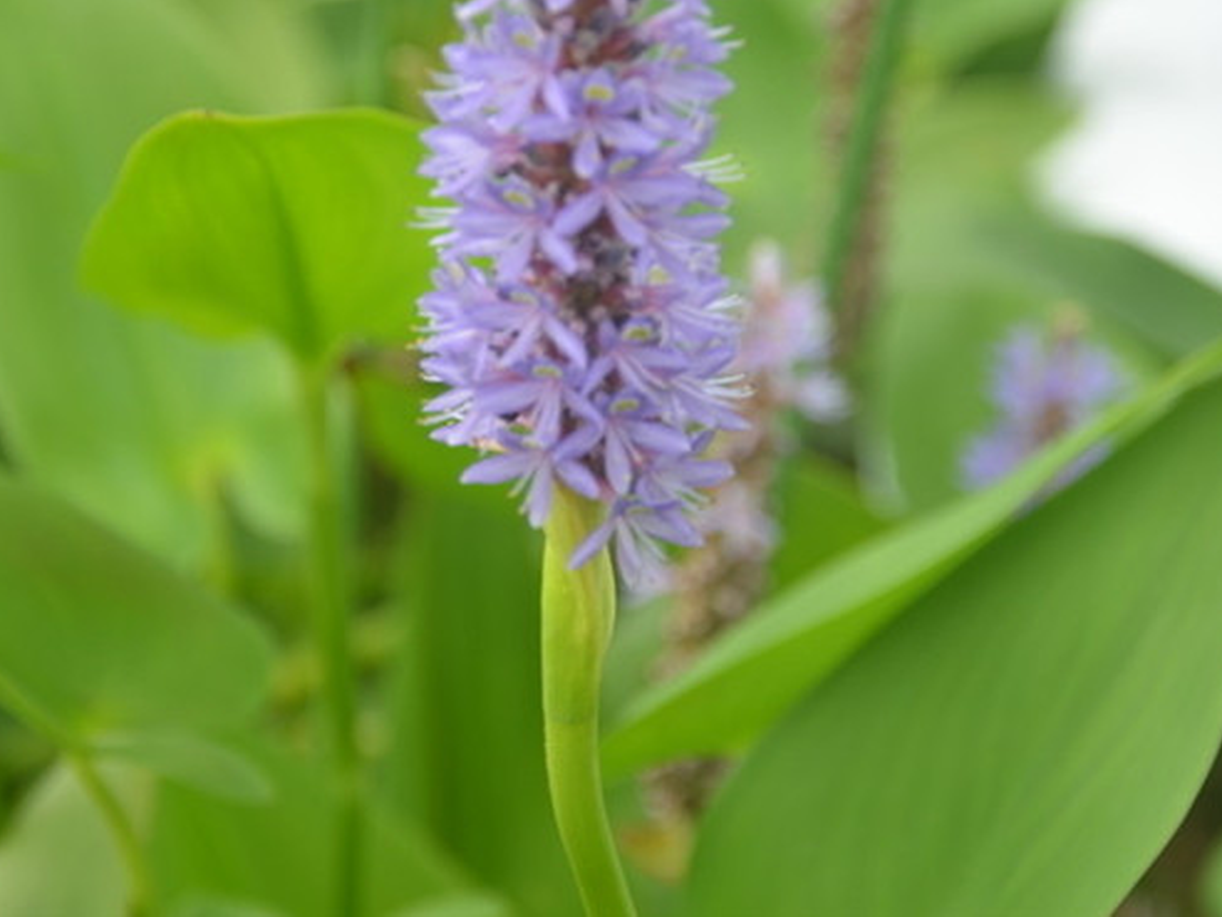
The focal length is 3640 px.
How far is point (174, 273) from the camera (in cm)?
54.4
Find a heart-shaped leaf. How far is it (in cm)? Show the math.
Location: (268, 229)
Edge pixels: (92, 229), (425, 234)
Size in pixels = √((425 - 92)² + (234 - 229)²) = 333 px
True size ≈ 4.8 cm
Depth = focal length × true size / size in pixels = 3640 × 4.8 / 333 = 52.5 cm
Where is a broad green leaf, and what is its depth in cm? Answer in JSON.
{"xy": [33, 216], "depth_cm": 68.3}
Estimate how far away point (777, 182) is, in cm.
80.2
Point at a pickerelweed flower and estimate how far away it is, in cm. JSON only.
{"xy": [578, 197], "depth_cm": 40.8}
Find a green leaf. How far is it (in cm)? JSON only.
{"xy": [871, 591], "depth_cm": 49.1}
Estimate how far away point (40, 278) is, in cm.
68.0
